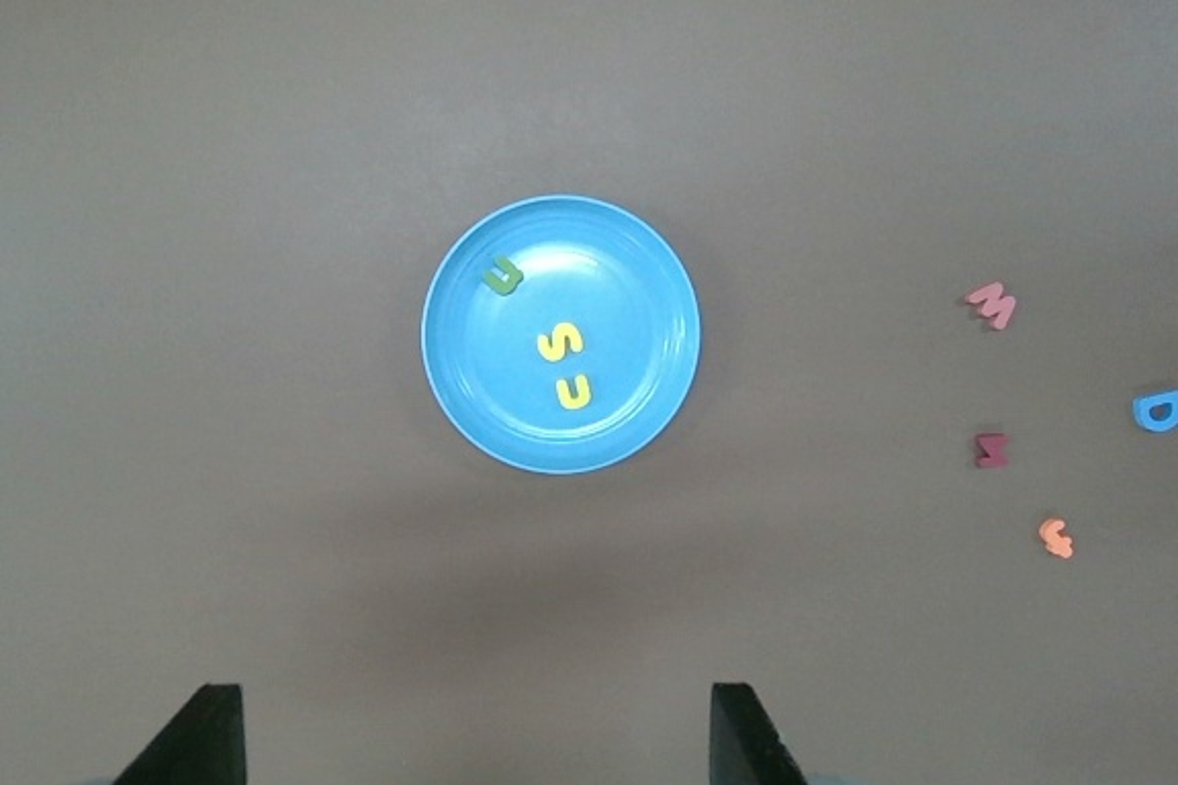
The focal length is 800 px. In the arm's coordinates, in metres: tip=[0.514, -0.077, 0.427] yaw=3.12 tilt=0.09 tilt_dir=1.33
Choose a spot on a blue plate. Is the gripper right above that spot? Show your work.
Blue plate: at (561, 319)
Going straight down, the gripper lands at: (526, 386)
Error right in the image: about 0.027 m
Error up in the image: about 0.048 m
Image right, in the arm's axes = (cos(yaw), sin(yaw)) = (cos(3.12), sin(3.12)) = (-1.000, 0.022)
Image up, in the arm's axes = (-sin(yaw), cos(yaw)) = (-0.022, -1.000)
Move = error right * image right + error up * image up = 0.027 * (-1.000, 0.022) + 0.048 * (-0.022, -1.000) = (-0.028, -0.047) m
Target = tip + move = (0.514, -0.077) + (-0.028, -0.047) = (0.486, -0.124) m
Length of the move = sqrt((-0.028)^2 + (-0.047)^2) = 0.055 m
Lined up (within 0.02 m)? 0.055 >= 0.02, so no
